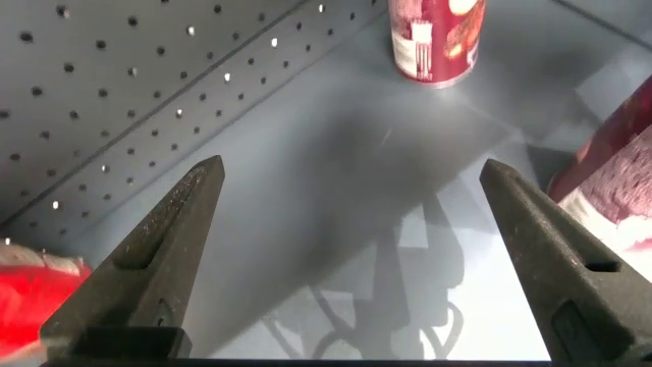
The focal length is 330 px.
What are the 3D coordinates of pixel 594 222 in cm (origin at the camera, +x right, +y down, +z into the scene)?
(13.9, 1.8, 17.6)

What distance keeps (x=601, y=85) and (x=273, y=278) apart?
27.2cm

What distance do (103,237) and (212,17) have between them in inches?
8.20

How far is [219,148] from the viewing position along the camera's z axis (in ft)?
0.984

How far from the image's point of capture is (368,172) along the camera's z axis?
254 mm

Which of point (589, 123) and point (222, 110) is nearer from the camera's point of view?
point (589, 123)

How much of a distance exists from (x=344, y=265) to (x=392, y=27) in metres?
0.174

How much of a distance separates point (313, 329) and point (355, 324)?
2.8 centimetres

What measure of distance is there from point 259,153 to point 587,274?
0.245 metres

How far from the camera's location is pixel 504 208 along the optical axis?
109 mm

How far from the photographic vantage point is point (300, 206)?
0.842ft

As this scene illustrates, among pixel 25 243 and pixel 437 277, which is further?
pixel 25 243

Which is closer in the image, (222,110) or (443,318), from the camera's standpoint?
(443,318)

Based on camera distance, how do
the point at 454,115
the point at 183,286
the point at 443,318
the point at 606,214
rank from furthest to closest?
the point at 454,115, the point at 443,318, the point at 606,214, the point at 183,286

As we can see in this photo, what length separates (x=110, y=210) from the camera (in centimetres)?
30.2

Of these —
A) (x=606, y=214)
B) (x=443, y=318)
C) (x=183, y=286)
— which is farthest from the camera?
(x=443, y=318)

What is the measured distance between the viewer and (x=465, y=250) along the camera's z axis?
8.51 inches

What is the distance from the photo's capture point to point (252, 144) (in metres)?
0.292

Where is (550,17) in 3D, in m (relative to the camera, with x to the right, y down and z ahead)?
(0.180, -0.139, 0.272)

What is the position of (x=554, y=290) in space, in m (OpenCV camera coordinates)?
(0.057, 0.025, 0.085)

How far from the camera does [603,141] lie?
0.156 meters

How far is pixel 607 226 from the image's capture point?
171 mm

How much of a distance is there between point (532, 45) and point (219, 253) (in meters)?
0.294
